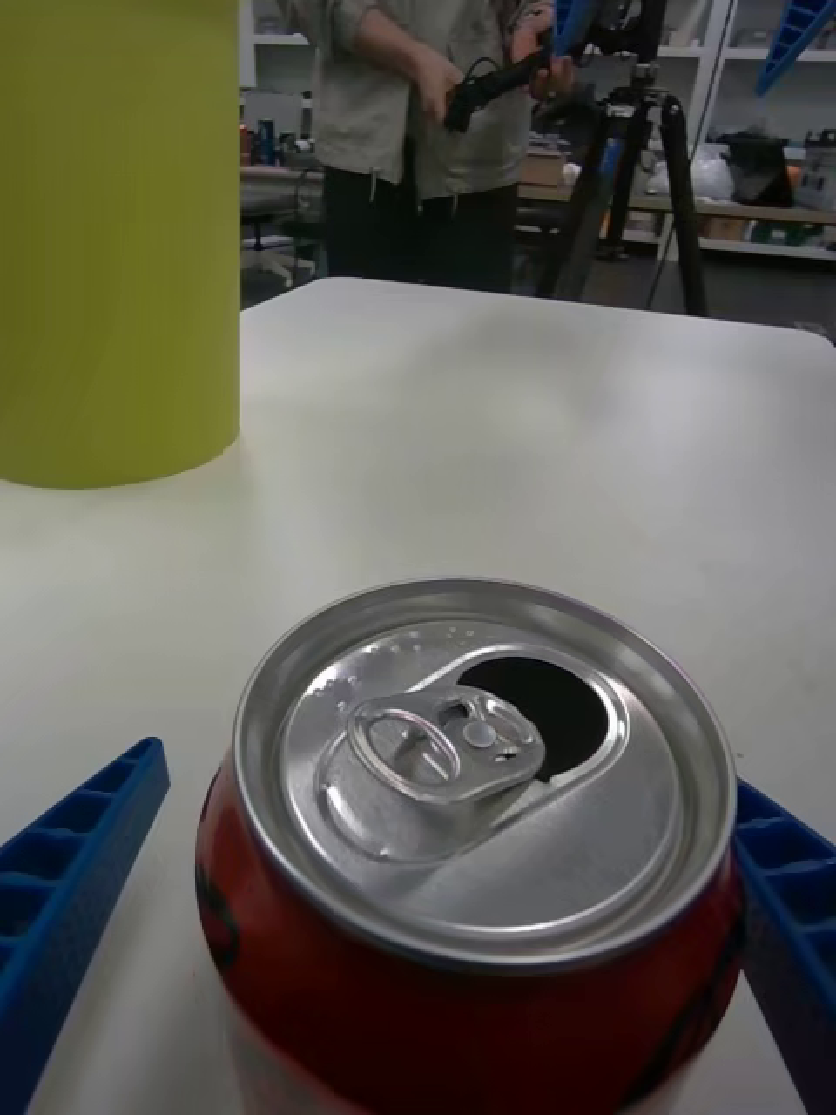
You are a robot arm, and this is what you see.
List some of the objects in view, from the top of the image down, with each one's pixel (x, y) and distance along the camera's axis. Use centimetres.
black tripod: [626, 121], 109.6 cm
yellow-green cylinder: [119, 141], 29.4 cm

